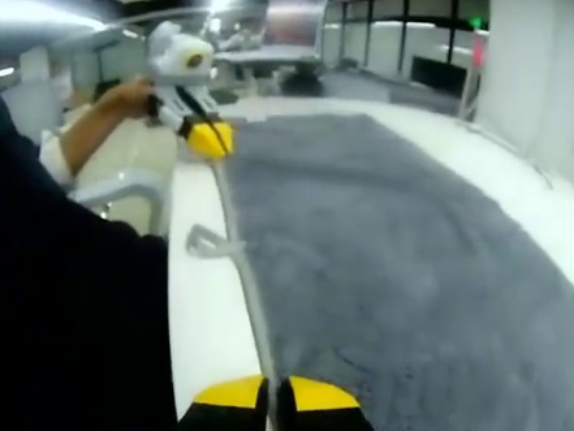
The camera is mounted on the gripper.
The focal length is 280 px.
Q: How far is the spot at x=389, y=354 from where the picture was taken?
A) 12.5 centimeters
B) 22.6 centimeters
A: A)
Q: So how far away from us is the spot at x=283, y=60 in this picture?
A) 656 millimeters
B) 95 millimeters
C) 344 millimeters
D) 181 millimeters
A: A)
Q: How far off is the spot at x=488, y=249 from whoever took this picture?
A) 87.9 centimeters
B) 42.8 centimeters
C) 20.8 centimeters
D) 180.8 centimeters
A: C)
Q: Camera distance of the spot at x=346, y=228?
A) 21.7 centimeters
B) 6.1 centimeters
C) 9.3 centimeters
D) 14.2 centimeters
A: A)
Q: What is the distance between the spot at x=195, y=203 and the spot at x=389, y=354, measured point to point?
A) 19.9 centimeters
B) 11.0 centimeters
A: A)
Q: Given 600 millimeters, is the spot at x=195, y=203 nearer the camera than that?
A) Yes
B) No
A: A)
